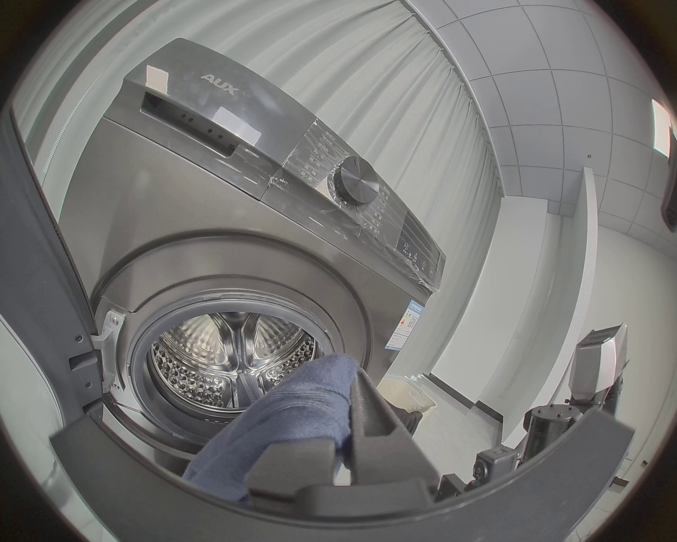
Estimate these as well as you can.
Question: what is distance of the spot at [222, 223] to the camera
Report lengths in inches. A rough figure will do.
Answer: Looks like 6 inches.

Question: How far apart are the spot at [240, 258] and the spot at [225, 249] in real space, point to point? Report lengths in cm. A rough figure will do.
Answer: ~2 centimetres

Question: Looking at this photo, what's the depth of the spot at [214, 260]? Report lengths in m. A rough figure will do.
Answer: Around 0.17 metres.

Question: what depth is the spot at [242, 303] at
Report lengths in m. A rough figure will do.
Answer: Maybe 0.19 metres.

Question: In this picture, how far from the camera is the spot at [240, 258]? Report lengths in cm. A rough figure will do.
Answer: It's roughly 18 centimetres from the lens.

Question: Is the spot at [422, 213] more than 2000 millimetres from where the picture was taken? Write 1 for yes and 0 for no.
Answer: 0

